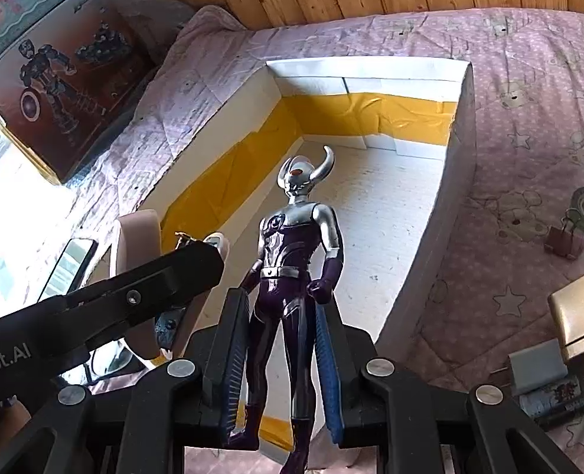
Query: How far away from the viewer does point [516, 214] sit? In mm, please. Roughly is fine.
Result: 287 millimeters.
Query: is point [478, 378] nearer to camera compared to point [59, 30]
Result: Yes.
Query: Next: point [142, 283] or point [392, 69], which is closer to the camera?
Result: Point [142, 283].
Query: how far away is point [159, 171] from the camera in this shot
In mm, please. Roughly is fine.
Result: 551 millimeters.
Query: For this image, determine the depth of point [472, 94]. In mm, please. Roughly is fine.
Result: 258 millimeters.
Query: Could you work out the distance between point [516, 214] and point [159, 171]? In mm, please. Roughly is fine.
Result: 503 millimeters.
